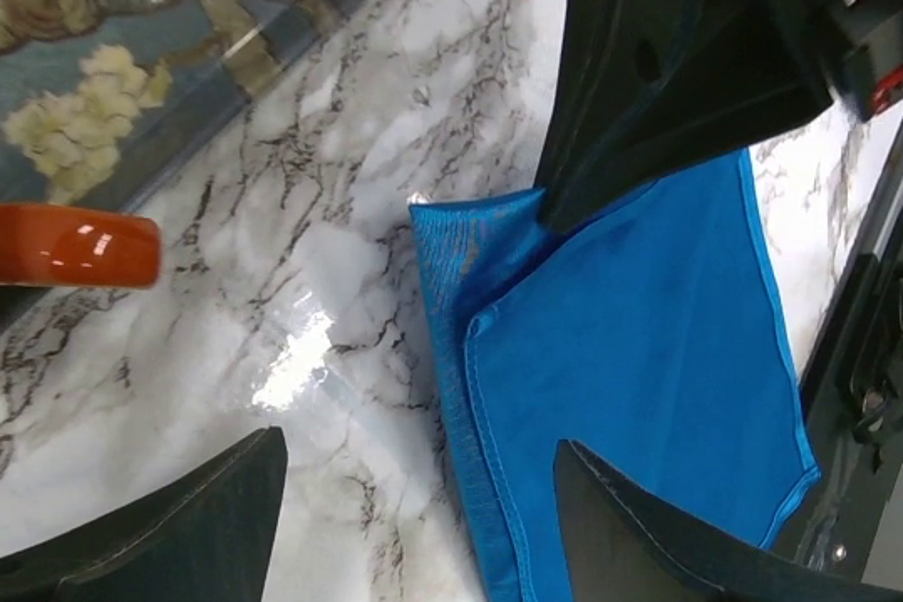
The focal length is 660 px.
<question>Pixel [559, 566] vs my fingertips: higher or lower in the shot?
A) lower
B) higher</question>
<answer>A</answer>
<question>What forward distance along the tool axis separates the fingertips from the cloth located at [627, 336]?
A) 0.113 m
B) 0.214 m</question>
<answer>A</answer>
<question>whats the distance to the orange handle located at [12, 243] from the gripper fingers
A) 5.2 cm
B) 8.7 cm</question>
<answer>B</answer>
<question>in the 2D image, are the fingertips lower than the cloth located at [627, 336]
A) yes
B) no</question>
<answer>A</answer>
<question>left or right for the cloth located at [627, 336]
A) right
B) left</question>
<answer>A</answer>
